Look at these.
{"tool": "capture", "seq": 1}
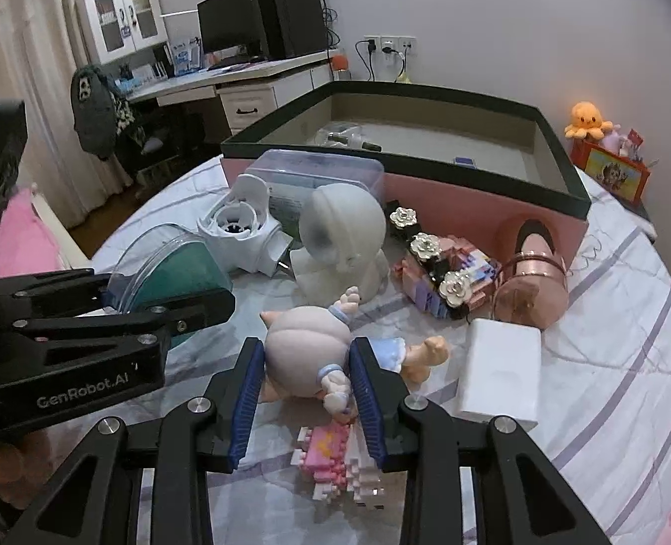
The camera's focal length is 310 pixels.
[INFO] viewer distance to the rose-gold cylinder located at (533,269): 13.4 centimeters.
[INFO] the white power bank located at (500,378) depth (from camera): 11.5 centimeters.
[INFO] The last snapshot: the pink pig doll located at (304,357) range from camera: 10.5 centimeters.
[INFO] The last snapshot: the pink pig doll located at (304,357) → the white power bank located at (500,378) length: 8.5 centimeters.
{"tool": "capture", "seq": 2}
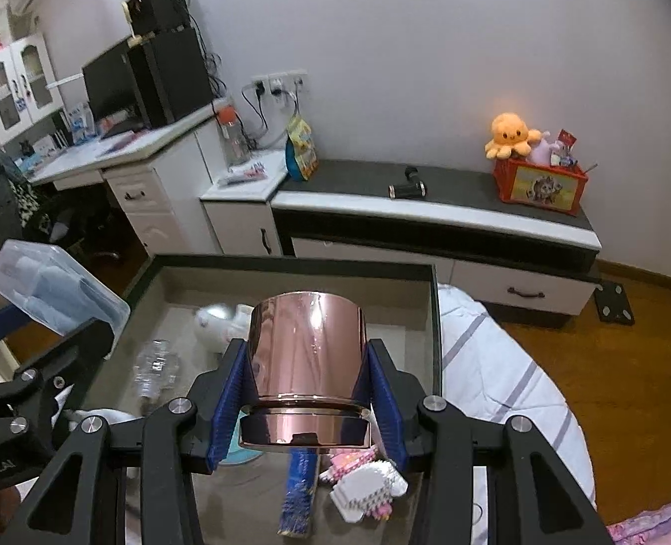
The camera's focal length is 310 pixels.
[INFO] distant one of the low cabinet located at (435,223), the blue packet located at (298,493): The low cabinet.
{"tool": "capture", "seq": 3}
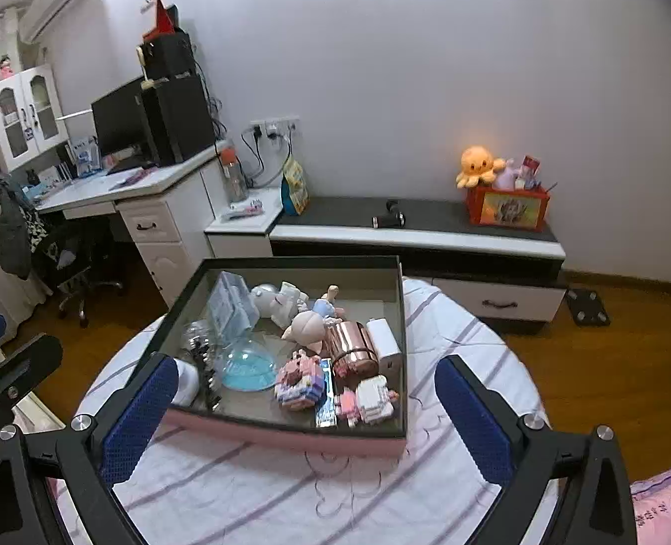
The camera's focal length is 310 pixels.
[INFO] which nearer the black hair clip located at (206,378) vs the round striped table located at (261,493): The round striped table.
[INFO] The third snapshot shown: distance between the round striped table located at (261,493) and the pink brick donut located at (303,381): 11.7 centimeters.
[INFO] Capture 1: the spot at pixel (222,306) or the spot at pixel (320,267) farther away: The spot at pixel (320,267).
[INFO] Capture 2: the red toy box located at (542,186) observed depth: 84.2 centimeters.
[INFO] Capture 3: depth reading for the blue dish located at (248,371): 32.4 centimeters.
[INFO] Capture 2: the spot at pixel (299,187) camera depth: 109.2 centimeters.
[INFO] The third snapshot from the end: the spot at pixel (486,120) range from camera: 31.5 centimeters.
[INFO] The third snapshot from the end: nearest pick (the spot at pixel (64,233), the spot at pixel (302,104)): The spot at pixel (302,104).
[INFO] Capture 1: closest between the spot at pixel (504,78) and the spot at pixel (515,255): The spot at pixel (515,255).
